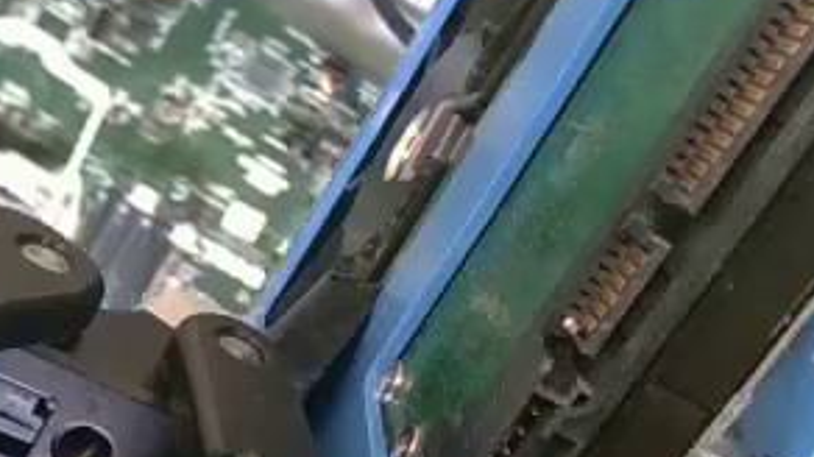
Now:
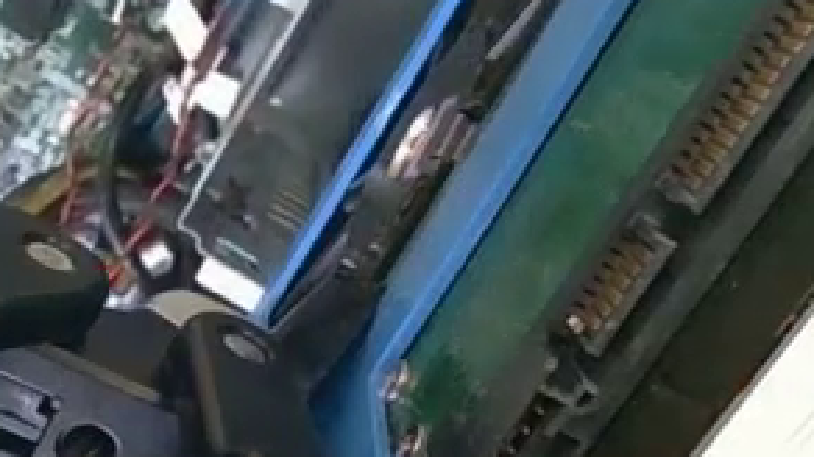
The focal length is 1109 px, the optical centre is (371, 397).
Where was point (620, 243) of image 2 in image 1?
moved
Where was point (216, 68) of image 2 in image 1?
hidden
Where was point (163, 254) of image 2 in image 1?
hidden
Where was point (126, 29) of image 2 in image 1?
hidden
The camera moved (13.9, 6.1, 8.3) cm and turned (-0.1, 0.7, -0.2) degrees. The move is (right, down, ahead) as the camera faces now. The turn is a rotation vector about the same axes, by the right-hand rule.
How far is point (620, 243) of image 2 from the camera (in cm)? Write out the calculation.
In image 1: it moved, so can't triangulate
Depth by eye ≈ 11.5 cm
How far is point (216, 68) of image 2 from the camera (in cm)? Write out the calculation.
In image 1: hidden, so can't triangulate
Depth by eye ≈ 32.6 cm
